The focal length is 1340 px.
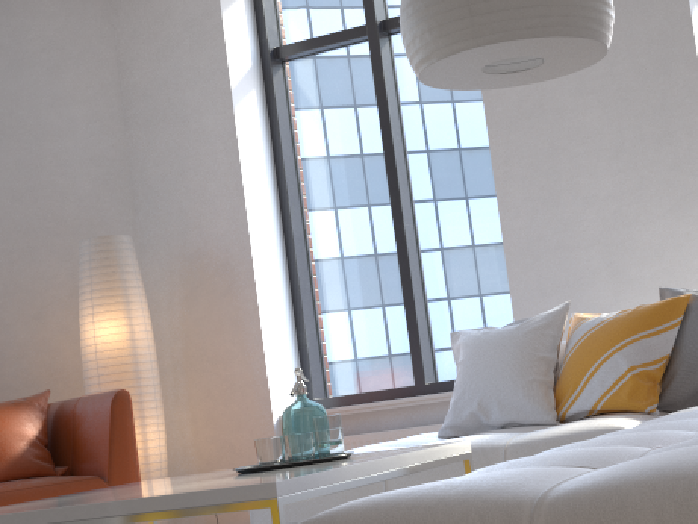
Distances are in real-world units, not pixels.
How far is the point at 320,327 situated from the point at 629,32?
2246mm

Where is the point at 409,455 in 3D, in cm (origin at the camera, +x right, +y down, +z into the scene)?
(15, 49, 337)

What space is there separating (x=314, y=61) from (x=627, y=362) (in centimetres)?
313

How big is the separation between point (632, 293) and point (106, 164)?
2.80 m

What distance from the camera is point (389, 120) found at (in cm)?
673

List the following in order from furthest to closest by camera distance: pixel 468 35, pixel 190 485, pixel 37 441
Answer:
1. pixel 37 441
2. pixel 468 35
3. pixel 190 485

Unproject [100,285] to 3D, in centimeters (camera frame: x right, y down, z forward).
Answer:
(-115, 11, 638)

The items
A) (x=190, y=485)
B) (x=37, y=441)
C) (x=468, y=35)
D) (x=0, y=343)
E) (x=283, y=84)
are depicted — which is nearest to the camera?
(x=190, y=485)

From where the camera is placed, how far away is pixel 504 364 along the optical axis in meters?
4.79

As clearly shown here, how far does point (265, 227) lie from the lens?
6.82m

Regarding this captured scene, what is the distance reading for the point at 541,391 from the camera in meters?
4.70

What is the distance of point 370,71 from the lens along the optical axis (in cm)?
693

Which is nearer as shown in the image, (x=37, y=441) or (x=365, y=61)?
(x=37, y=441)

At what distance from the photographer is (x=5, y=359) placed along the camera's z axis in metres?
6.68

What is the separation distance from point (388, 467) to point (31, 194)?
13.2 feet

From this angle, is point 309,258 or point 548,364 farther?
point 309,258

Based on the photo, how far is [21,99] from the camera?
6.89 meters

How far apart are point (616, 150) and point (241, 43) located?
212cm

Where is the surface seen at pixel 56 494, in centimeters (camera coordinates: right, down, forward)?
(-116, 93, 542)

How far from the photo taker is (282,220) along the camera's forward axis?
6.98 metres

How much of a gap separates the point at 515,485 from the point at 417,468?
57.6 inches

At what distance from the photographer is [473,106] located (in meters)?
6.67

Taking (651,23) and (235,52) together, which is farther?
(235,52)
